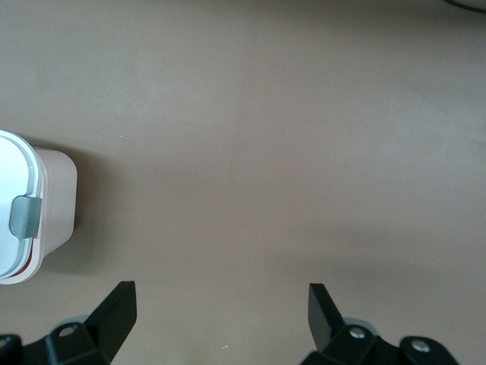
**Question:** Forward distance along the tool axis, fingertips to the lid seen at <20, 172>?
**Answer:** 28.4cm

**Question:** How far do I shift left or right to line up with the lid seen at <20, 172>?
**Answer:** left by 32.4cm

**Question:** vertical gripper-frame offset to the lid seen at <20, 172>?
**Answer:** up by 4.4cm

